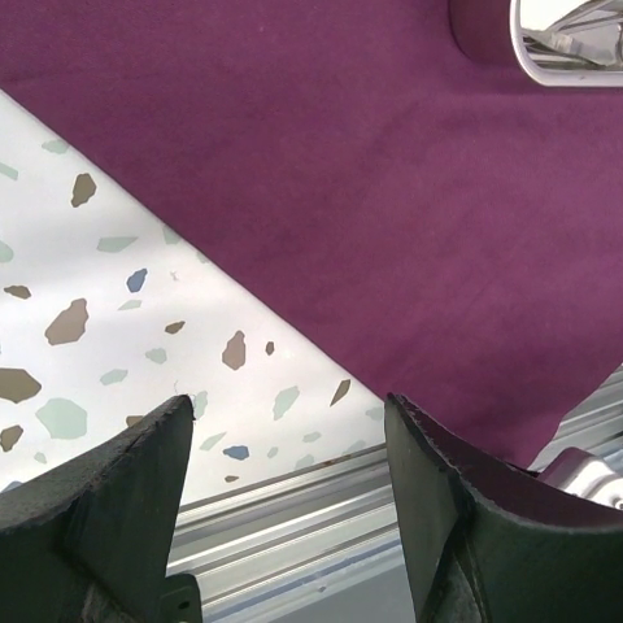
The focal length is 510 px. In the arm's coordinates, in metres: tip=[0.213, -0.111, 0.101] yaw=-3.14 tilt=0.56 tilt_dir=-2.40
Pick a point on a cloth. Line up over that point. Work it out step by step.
Cloth: at (474, 232)
Where the gripper would land: (208, 283)
Gap right in the image ≈ 0.146 m
Gap up in the image ≈ 0.004 m
Image right, in the arm's axes = (cos(yaw), sin(yaw)) = (cos(-3.14), sin(-3.14)) = (-1.000, -0.002)
Image up, in the arm's axes = (-sin(yaw), cos(yaw)) = (0.002, -1.000)
Move = gap right × image right + gap up × image up = 0.146 × (-1.000, -0.002) + 0.004 × (0.002, -1.000) = (-0.146, -0.004) m
Target = tip + move = (0.213, -0.111) + (-0.146, -0.004) = (0.067, -0.115) m
Distance to move = √((-0.146)² + (-0.004)²) = 0.146 m
Lined up before moving (within 0.02 m)? 0.146 ≥ 0.02, so no
